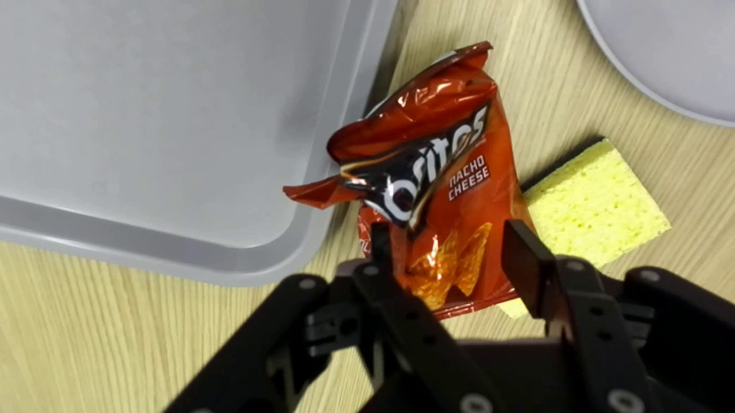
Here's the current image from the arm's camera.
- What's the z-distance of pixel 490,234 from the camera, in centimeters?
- about 21.2 cm
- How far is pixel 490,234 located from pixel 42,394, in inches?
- about 15.1 in
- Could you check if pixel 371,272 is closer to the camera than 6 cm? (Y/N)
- N
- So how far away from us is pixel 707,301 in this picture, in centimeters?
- about 10.7 cm
